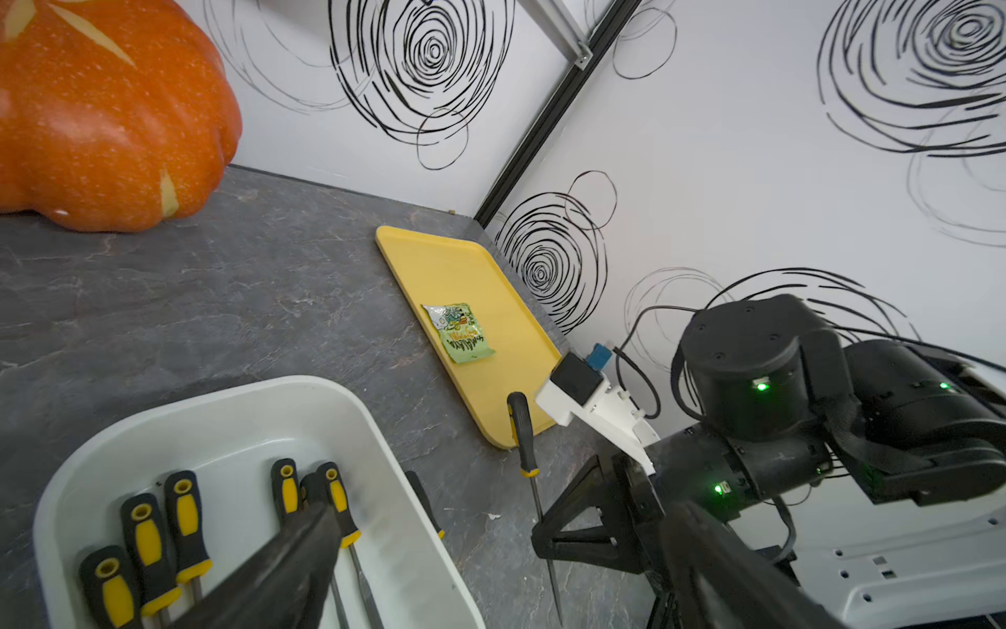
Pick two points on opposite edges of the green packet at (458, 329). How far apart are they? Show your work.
Physical size ≈ 8.9 cm
Edges: (445, 306), (475, 359)
Size in pixels = √((475 - 445)² + (359 - 306)²) = 61 px
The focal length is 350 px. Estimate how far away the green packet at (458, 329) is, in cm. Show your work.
Depth = focal length × physical size / size in pixels = 350 × 8.9 / 61 = 51.1 cm
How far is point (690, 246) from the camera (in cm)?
66.3
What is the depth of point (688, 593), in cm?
7.5
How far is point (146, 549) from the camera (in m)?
0.198
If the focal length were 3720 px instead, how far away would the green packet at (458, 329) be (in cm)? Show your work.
Depth = focal length × physical size / size in pixels = 3720 × 8.9 / 61 = 542.8 cm
